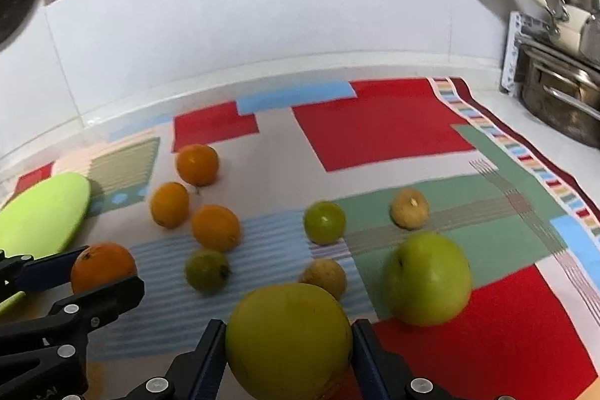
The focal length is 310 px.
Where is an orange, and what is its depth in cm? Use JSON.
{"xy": [215, 227], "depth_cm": 19.6}
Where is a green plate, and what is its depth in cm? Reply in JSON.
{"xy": [41, 220], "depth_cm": 26.0}
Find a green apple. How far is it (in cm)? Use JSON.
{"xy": [427, 274], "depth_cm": 13.2}
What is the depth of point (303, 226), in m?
0.202
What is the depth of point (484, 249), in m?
0.186
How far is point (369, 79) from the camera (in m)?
0.379
